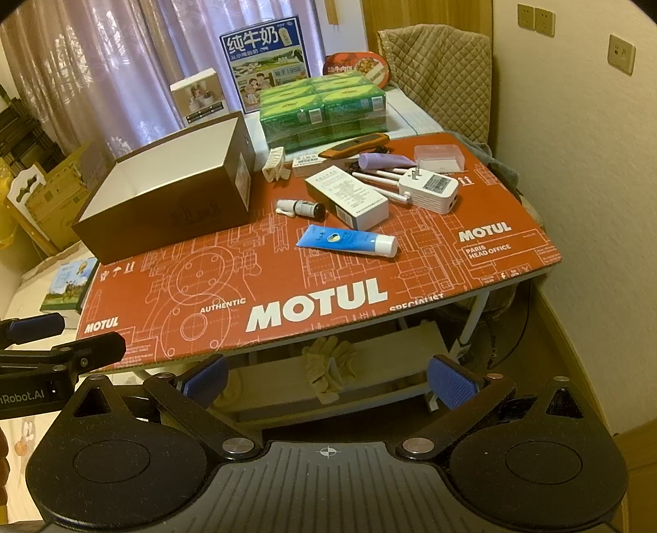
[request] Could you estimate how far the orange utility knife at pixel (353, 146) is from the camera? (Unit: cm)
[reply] It's 52.3 cm away.
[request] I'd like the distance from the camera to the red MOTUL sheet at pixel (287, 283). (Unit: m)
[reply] About 0.407 m from the camera.
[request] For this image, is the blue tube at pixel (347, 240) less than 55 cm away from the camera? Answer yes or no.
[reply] yes
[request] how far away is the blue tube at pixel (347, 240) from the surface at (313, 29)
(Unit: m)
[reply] Just about 1.601 m.
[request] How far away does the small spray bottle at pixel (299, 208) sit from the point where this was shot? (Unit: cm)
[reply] Looks like 46.9 cm.
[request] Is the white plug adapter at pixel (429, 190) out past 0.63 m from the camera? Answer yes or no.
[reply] no
